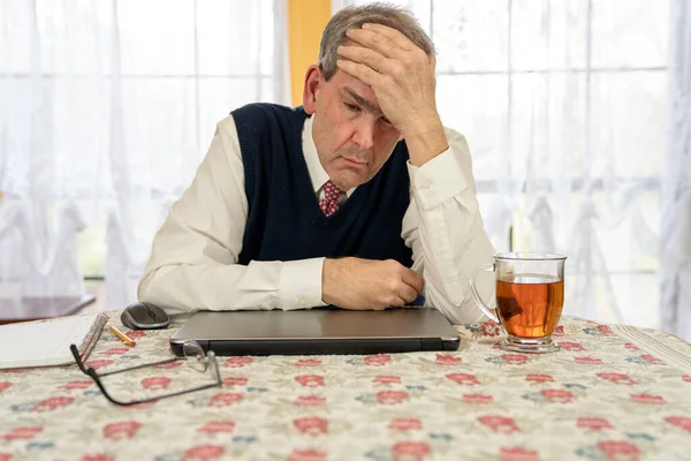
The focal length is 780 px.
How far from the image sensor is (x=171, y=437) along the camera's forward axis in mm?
668

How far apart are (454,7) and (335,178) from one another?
61.7 inches

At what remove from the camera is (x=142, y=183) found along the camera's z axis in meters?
3.01

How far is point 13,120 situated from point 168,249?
1.78m

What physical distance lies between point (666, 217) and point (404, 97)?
1959 millimetres

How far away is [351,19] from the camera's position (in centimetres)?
157

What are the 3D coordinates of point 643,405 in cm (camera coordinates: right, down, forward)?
(29, 17, 77)

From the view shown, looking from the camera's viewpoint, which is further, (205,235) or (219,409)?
(205,235)

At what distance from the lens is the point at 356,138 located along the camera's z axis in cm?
155

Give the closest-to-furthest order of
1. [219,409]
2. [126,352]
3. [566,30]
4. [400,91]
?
[219,409]
[126,352]
[400,91]
[566,30]

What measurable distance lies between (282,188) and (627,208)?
5.81 feet

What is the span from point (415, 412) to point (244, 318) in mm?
522

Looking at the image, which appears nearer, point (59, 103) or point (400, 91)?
point (400, 91)

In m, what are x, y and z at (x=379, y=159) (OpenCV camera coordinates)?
(0.07, -0.15, 1.61)

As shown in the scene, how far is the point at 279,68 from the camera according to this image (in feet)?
9.75

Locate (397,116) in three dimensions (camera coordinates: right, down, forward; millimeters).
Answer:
(96, -208, 1429)

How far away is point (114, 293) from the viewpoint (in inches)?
120

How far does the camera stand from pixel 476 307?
1345mm

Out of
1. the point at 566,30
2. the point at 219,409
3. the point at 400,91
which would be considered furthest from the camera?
the point at 566,30

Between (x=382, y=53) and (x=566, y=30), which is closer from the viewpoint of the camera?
(x=382, y=53)

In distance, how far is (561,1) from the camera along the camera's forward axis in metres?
2.93

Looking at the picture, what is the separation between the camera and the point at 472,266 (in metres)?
1.47

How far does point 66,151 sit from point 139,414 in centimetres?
248
